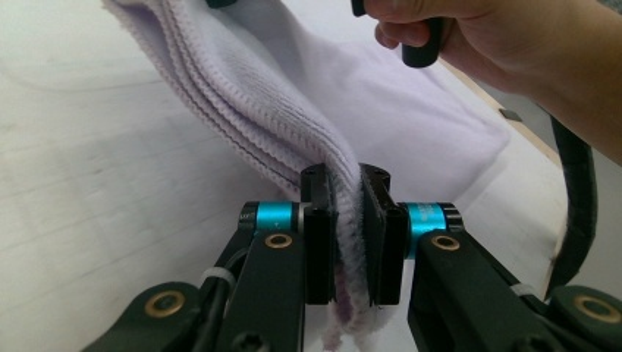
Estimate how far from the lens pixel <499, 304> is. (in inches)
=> 2.1 in
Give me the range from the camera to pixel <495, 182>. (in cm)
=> 31.7 cm
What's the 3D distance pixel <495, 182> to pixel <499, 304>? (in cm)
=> 30.5 cm
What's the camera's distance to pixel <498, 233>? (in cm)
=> 26.5 cm
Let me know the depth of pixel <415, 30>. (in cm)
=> 17.8 cm
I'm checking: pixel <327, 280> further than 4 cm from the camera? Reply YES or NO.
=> YES
